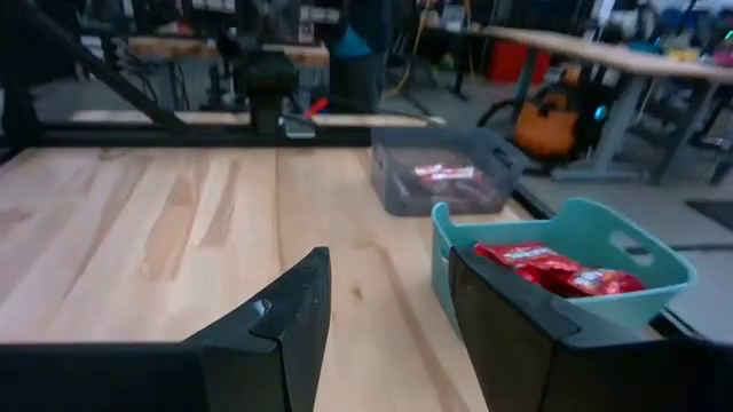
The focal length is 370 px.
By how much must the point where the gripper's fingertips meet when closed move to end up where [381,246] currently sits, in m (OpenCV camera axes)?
(0.009, 0.031, 0.325)

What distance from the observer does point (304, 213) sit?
480 mm

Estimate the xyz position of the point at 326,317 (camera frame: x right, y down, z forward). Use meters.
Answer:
(-0.010, 0.030, 0.097)

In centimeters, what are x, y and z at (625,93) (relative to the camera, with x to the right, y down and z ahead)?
(172.3, -73.2, 243.4)

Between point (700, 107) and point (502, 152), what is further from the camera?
point (700, 107)

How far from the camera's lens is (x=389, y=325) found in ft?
1.10

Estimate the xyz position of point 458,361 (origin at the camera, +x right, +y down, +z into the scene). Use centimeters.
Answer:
(7.8, 13.0, 30.8)

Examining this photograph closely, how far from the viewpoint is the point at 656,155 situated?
302.2cm

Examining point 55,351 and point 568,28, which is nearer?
point 55,351

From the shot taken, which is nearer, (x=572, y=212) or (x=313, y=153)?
(x=572, y=212)

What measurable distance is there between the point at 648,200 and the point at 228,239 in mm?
2992

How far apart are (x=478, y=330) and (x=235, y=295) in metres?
0.30

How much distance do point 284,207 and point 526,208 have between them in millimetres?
343

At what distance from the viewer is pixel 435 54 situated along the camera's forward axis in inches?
166.42

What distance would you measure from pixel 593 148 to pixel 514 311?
3.31m

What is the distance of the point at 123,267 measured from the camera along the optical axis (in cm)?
36.5

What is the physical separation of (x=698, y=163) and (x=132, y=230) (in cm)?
398.5

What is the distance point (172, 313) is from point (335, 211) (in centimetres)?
22.9

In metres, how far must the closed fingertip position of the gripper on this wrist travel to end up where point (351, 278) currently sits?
0.28

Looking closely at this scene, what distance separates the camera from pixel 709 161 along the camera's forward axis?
2.99m

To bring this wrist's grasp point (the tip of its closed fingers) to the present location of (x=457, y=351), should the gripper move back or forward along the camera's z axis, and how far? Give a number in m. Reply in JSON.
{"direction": "forward", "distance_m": 0.206}

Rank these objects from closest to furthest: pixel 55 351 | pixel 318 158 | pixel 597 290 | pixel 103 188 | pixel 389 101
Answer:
pixel 55 351, pixel 597 290, pixel 103 188, pixel 318 158, pixel 389 101

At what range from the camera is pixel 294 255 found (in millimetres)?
405

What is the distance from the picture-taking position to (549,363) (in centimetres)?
6.2

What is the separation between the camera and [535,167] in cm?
284.3

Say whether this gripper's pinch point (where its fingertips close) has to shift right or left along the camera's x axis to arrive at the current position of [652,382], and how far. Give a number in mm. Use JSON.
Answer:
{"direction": "right", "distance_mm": 23}

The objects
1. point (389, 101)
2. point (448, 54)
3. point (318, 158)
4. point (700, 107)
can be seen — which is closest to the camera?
point (318, 158)
